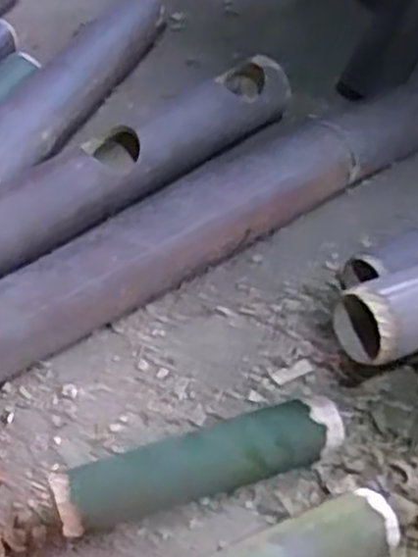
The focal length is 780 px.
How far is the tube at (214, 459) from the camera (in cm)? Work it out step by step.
Edges: (57, 509), (341, 419)
Physical span: about 22.6 cm
Apparent span = sqrt((341 - 57)^2 + (509 - 419)^2) = 298 px
Depth = focal length * physical span / apparent span = 780 * 22.6 / 298 = 59.2 cm
